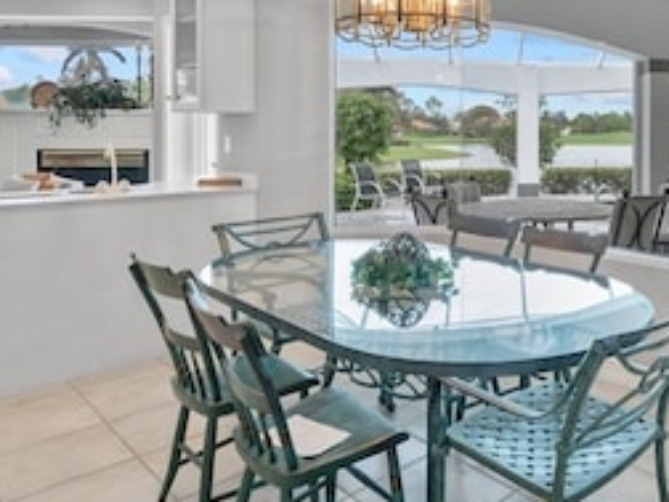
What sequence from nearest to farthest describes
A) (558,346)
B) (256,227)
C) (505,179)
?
1. (558,346)
2. (256,227)
3. (505,179)

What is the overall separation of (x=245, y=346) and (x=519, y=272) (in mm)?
1134

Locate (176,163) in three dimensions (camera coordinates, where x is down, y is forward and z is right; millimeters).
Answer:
(-970, 7146, -1479)

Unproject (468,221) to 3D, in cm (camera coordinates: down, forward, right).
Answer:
(-15, 318, 69)

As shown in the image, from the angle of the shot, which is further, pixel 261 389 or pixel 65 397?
pixel 65 397

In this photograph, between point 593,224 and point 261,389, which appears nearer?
point 261,389

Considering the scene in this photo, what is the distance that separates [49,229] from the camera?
3.76 metres

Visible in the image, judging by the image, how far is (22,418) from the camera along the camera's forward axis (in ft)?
11.6

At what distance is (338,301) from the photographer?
2181 millimetres

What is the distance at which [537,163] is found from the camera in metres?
6.56

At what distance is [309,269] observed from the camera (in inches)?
105

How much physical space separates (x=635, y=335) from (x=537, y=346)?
0.34m

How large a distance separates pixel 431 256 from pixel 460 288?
1.48 ft

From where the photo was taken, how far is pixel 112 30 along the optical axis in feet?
27.7

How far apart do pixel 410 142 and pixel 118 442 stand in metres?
4.23

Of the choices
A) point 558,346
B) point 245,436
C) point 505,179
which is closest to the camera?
point 558,346

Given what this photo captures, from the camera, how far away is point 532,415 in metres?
1.53

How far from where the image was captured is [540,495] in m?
1.58

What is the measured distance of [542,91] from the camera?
655cm

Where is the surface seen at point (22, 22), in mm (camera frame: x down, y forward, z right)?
(-2685, 8117, -3350)

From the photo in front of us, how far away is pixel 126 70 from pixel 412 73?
367 cm

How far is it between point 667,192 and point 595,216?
520 mm

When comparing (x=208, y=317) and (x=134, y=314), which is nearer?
(x=208, y=317)
